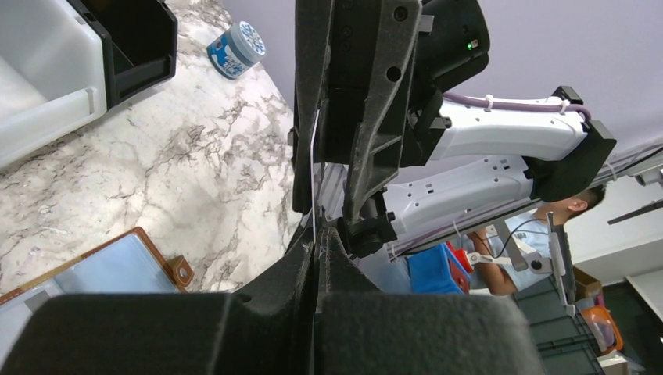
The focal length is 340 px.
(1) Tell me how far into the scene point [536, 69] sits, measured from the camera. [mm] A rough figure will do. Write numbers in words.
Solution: Six hundred forty-nine millimetres.
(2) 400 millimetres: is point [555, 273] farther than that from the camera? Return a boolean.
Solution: True
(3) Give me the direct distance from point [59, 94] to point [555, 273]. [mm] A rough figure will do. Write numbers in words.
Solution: Eight hundred fifty-four millimetres.
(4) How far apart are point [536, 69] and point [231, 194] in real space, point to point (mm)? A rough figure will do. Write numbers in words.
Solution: Six hundred thirteen millimetres.
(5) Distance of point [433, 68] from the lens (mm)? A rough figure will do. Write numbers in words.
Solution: Two hundred seventy-three millimetres.
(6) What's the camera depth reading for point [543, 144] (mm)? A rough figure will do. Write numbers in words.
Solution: Three hundred eighty-two millimetres.
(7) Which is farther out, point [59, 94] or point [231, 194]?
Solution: Point [231, 194].
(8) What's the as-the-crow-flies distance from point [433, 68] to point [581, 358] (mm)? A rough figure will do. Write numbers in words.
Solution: Two thousand six hundred nine millimetres.
